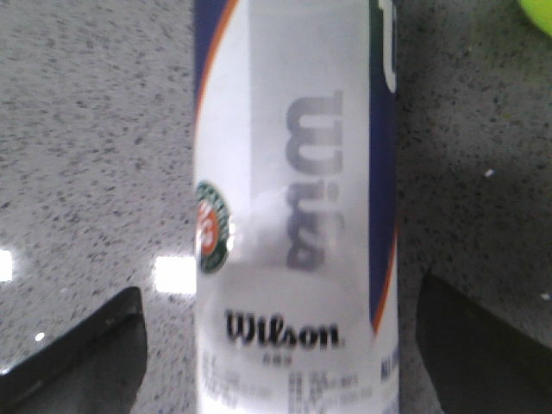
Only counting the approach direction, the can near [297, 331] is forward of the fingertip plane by 5 mm.
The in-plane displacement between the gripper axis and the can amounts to 4 mm to the right and 10 mm down.
